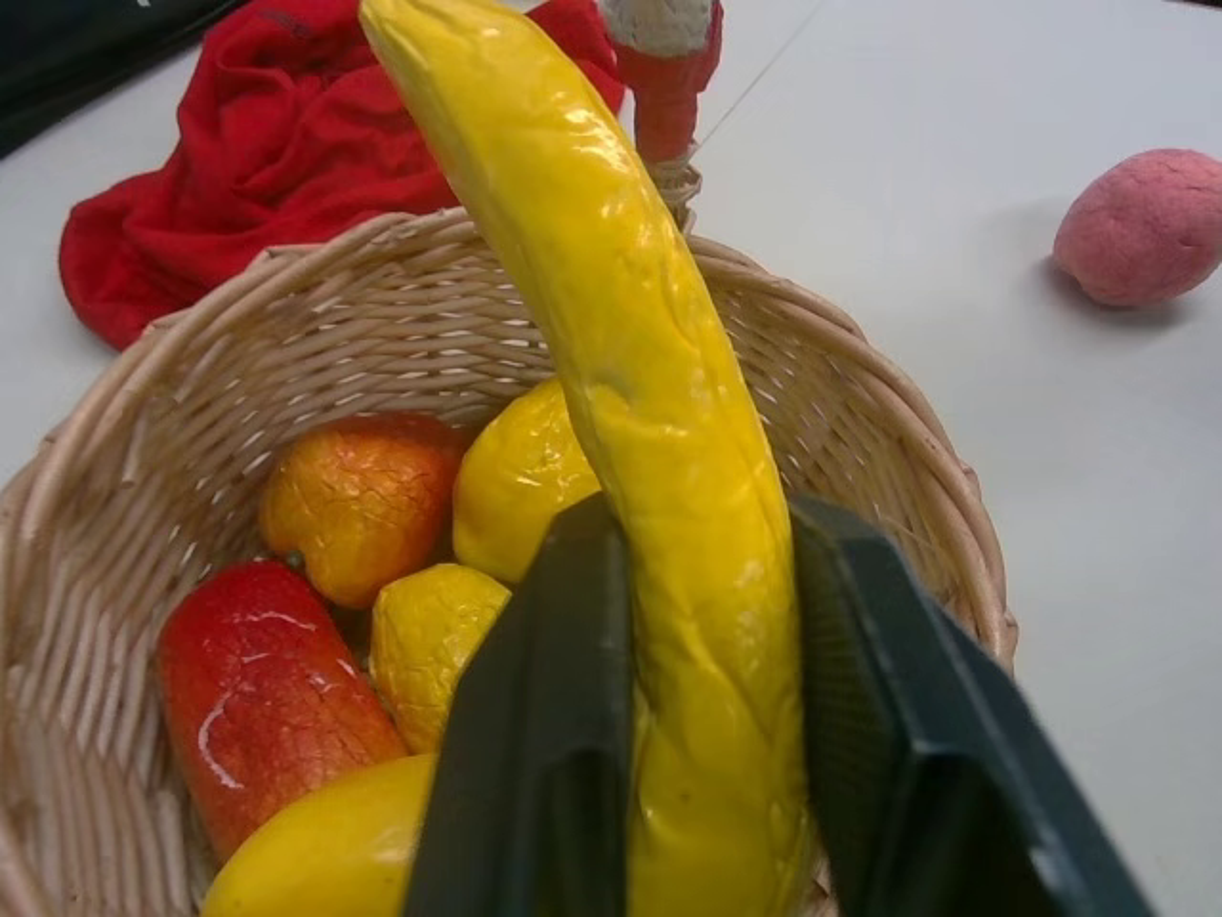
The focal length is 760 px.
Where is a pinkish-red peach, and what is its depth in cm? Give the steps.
Position in the image: (1146, 228)
Edges: (1137, 155), (1137, 308)
Size in pixels = 308 - 155 = 153 px
Real size ~ 5.9 cm
Distance from the camera = focal length * real size / size in pixels = 760 * 5.9 / 153 = 29.3 cm
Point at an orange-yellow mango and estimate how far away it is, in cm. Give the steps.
Position in the image: (365, 501)
Edges: (336, 602), (375, 417)
Size in pixels = sqrt((375 - 336)**2 + (602 - 417)**2) = 189 px
Real size ~ 5.4 cm
Distance from the camera = focal length * real size / size in pixels = 760 * 5.4 / 189 = 21.7 cm
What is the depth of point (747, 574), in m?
0.075
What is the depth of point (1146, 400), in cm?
28.0
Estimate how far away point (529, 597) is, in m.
0.068
